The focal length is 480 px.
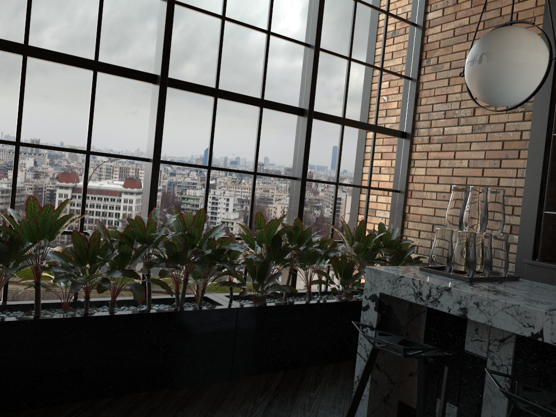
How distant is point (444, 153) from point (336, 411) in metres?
2.50

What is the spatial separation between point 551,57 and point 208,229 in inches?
93.5

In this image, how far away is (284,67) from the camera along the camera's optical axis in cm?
377

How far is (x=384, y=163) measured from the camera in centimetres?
447

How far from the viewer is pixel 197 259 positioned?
123 inches

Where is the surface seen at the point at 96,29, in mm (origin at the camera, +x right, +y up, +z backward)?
(-1122, 1109, -2975)

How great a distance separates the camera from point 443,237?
222cm

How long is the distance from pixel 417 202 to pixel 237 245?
208 cm

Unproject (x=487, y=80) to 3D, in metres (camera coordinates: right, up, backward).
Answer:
(0.88, 0.54, -2.02)

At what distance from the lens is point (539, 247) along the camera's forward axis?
3540mm

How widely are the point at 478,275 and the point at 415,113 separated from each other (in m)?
2.66

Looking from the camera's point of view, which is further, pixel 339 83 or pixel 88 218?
pixel 339 83

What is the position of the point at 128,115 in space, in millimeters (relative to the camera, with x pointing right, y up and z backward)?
(-968, 602, -3129)

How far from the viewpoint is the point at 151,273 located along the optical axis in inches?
130

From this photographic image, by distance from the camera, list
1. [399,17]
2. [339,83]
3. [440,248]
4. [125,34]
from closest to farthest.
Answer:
[440,248]
[125,34]
[339,83]
[399,17]

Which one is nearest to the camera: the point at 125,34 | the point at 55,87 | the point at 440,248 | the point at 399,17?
the point at 440,248

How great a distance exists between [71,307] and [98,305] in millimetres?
157

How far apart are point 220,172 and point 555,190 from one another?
254 cm

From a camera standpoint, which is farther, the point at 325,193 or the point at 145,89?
the point at 325,193

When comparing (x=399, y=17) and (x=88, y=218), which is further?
(x=399, y=17)

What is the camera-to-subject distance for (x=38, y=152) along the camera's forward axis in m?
2.85

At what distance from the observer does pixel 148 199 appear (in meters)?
3.18

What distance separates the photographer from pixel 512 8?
2102 millimetres
